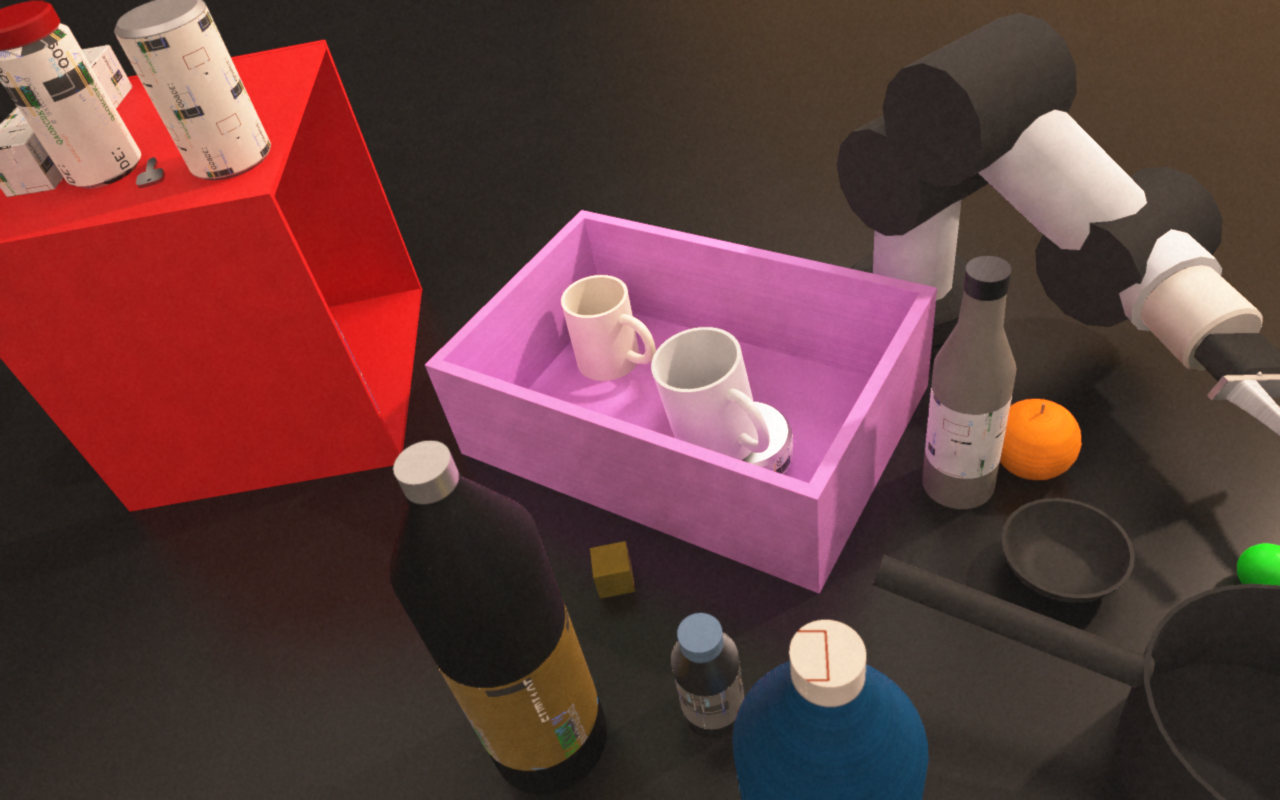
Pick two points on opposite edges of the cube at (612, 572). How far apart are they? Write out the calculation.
Physical size ≈ 4.1 cm
Edges: (607, 545), (617, 594)
Size in the image = √((617 - 607)² + (594 - 545)²) = 50 px
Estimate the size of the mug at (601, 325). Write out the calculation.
Physical size ≈ 10.7 cm
Edges: (579, 280), (625, 373)
Size in the image = √((625 - 579)² + (373 - 280)²) = 104 px
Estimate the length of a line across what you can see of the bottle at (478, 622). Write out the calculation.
Physical size ≈ 8.2 cm
Edges: (427, 648), (556, 583)
Size in the image = √((556 - 427)² + (648 - 583)²) = 144 px
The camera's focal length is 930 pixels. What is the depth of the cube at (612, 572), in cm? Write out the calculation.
Distance from the camera = focal length × physical size / size in the image = 930 × 4.1 / 50 = 76.3 cm
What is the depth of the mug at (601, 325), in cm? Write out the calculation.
Distance from the camera = focal length × physical size / size in the image = 930 × 10.7 / 104 = 95.7 cm
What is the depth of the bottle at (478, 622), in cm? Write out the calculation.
Distance from the camera = focal length × physical size / size in the image = 930 × 8.2 / 144 = 53.0 cm
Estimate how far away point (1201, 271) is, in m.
0.751
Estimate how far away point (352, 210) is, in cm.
104.3
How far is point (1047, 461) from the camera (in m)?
0.759
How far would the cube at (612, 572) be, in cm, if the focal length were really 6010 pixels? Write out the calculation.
Distance from the camera = focal length × physical size / size in the image = 6010 × 4.1 / 50 = 492.8 cm
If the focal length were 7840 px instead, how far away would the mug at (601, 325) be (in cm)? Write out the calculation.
Distance from the camera = focal length × physical size / size in the image = 7840 × 10.7 / 104 = 806.6 cm
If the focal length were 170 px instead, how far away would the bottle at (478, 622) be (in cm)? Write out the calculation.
Distance from the camera = focal length × physical size / size in the image = 170 × 8.2 / 144 = 9.7 cm
